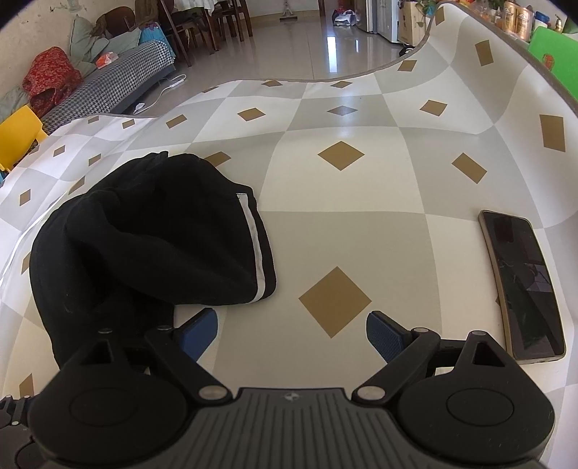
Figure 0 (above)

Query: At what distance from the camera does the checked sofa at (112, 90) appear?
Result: About 1081mm.
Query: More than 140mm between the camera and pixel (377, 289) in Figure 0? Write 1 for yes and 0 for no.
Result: 1
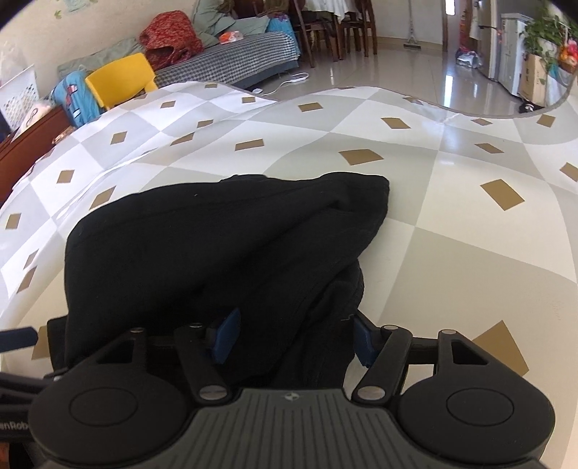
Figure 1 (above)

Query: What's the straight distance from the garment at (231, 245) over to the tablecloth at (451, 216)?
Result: About 195mm.
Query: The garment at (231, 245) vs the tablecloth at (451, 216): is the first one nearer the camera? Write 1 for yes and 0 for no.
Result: 1
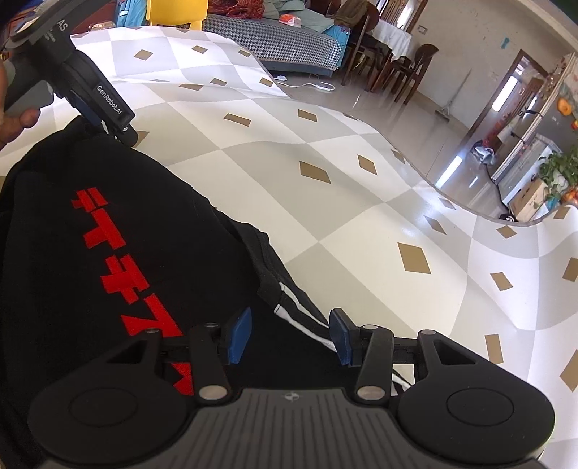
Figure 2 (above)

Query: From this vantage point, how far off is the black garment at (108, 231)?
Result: About 176mm.
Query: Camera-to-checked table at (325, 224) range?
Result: About 294mm.
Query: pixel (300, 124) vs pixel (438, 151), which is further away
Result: Pixel (438, 151).
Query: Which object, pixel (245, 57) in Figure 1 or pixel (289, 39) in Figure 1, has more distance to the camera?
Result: Pixel (289, 39) in Figure 1.
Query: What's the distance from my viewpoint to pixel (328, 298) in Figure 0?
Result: About 215mm.
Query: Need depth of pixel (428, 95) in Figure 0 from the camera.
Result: About 416mm.
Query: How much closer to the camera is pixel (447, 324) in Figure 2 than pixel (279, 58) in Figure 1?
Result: 1353mm.
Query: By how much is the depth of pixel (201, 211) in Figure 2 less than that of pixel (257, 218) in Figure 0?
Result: 46mm.
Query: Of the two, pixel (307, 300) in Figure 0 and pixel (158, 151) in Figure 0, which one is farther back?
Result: Pixel (158, 151) in Figure 0.
